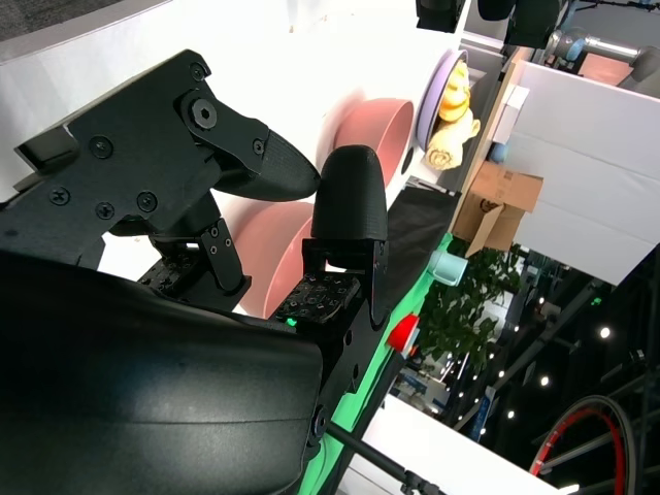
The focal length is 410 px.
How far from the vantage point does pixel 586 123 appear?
73.61 inches

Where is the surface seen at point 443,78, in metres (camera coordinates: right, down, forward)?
(0.182, -0.281, 0.662)

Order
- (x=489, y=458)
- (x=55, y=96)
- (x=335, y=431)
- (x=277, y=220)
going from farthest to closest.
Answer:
(x=489, y=458) → (x=335, y=431) → (x=277, y=220) → (x=55, y=96)

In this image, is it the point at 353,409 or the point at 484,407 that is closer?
the point at 353,409

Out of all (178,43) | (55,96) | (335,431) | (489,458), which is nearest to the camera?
(55,96)

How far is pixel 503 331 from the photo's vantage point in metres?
4.726

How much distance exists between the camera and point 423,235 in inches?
42.11

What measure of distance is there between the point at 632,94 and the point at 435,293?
241.5 centimetres

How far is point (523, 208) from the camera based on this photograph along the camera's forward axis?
1.888 meters

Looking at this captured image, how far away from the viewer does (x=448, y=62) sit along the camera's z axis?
2.188ft

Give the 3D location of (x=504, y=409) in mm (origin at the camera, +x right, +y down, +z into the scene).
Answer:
(2103, 1951, 4934)

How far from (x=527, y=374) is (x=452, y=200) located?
445.0 centimetres

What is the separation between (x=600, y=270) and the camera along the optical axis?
236.4 centimetres

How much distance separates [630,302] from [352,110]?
15.576ft

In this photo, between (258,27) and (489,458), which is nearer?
(258,27)

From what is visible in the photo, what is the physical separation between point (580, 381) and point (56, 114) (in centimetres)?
538.3

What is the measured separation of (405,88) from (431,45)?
8.9cm

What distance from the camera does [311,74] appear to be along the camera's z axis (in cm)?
35.1

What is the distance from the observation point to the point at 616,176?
1962 millimetres

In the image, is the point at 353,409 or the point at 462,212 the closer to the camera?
the point at 353,409

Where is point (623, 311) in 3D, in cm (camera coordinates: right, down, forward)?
(299.9, 63.6, 414.9)

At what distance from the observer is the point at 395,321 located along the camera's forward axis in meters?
1.014

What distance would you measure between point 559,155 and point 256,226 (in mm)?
2104
